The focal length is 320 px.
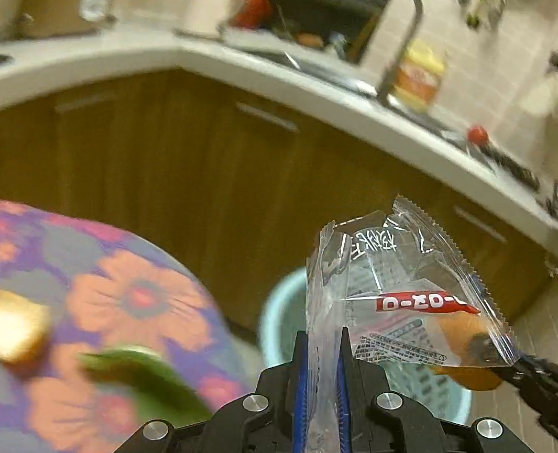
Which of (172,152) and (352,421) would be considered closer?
(352,421)

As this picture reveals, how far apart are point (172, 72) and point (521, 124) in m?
1.01

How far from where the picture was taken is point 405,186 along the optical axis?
2.017 feet

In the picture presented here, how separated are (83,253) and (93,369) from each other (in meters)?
0.11

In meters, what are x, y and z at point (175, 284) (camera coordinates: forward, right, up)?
(0.262, -0.089, -0.047)

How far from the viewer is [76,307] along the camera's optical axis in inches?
8.18

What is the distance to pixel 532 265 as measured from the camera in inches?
22.33

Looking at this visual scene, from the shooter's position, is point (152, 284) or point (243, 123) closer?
point (152, 284)

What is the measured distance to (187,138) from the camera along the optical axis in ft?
2.47

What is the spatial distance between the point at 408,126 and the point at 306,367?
0.64 metres

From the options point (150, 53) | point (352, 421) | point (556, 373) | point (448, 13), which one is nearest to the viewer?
point (352, 421)

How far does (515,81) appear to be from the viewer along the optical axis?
83.0cm

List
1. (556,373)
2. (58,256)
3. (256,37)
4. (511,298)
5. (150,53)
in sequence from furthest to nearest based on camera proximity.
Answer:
(256,37) > (511,298) > (150,53) > (58,256) > (556,373)

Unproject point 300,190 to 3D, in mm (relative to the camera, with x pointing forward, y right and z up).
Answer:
(711, 46, 79)

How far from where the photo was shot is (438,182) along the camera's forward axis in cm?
58.3

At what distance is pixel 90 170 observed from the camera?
60.2cm

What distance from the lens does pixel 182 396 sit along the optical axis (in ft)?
0.56

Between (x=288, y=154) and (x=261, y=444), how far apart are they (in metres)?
0.65

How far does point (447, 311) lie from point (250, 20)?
129.7 centimetres

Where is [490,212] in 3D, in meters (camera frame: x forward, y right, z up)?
(0.563, 0.432, 0.038)

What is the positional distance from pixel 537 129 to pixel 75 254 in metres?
1.16

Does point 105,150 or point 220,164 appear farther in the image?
point 220,164

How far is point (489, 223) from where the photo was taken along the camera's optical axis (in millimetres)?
575
